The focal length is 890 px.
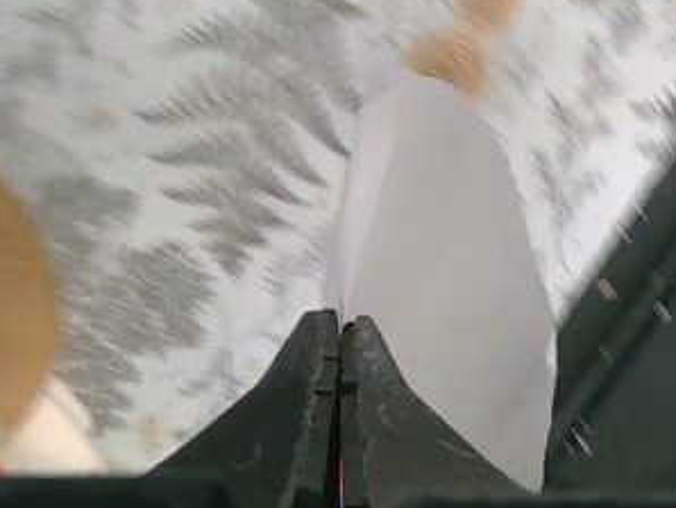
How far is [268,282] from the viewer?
429mm

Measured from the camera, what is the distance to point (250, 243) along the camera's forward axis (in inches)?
16.67

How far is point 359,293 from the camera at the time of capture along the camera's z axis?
5.51 inches

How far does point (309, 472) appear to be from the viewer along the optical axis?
0.080m

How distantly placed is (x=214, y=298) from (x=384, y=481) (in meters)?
0.359

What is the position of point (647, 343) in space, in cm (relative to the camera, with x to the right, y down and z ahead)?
(15.6, 4.5, 44.5)

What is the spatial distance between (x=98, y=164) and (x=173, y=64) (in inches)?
2.30

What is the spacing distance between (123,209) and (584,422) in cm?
25.5

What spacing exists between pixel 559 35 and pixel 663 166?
0.083 m

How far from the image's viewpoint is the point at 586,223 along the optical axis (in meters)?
0.428

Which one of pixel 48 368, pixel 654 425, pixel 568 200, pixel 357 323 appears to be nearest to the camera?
pixel 357 323

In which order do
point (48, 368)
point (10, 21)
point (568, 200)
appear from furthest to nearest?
1. point (568, 200)
2. point (10, 21)
3. point (48, 368)

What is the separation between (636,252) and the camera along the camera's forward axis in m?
0.435

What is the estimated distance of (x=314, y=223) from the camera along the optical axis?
1.384ft

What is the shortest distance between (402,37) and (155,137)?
122mm

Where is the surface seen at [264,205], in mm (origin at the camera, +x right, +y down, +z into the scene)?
(-35, -23, 418)

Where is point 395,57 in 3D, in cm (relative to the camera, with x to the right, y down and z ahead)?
(2.7, -9.0, 40.2)

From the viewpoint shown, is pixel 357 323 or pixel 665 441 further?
pixel 665 441

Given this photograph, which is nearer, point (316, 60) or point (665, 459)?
point (316, 60)

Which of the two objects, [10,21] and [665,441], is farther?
[665,441]

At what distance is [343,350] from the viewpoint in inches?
4.78

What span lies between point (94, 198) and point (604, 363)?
0.265 metres

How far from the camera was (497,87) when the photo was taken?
40.7 centimetres
